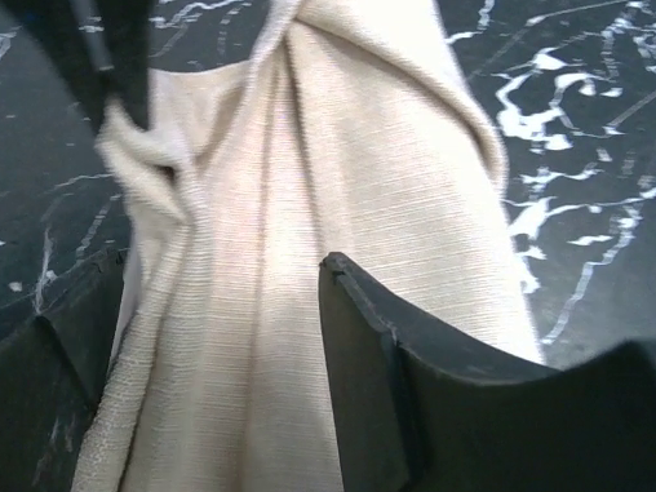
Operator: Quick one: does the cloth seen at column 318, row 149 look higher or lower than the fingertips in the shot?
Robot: In the shot, the cloth seen at column 318, row 149 appears higher than the fingertips.
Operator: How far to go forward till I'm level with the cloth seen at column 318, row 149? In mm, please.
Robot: Only counting the approach direction, the cloth seen at column 318, row 149 is forward of the fingertip plane by 45mm.
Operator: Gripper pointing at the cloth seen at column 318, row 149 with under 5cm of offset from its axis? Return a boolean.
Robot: True
